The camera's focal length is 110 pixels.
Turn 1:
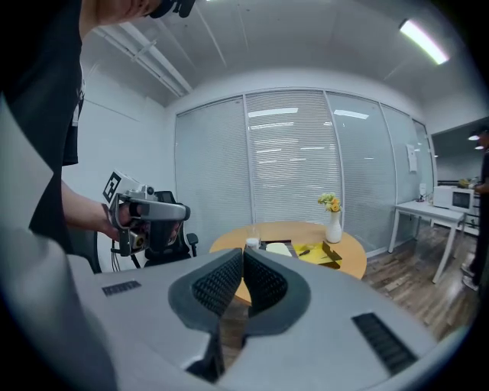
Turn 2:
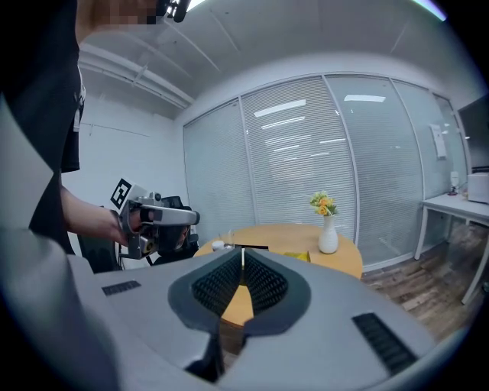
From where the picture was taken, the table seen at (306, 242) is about 0.65 metres away.
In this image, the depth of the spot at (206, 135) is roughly 1.55 metres.
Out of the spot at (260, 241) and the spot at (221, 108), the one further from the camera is the spot at (221, 108).
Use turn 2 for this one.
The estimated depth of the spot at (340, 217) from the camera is 0.97 metres.
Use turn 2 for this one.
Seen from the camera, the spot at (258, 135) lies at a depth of 1.26 metres.
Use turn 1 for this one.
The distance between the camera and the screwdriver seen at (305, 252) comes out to 0.55 metres.
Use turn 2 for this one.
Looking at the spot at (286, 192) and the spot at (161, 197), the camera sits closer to the spot at (286, 192).
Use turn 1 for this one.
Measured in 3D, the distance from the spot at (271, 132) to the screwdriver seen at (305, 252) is 1.28 metres.
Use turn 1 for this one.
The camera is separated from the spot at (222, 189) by 1.41 metres.
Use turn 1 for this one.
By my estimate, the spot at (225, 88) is 1.34 metres from the camera.
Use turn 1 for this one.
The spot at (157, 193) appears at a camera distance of 1.10 metres.
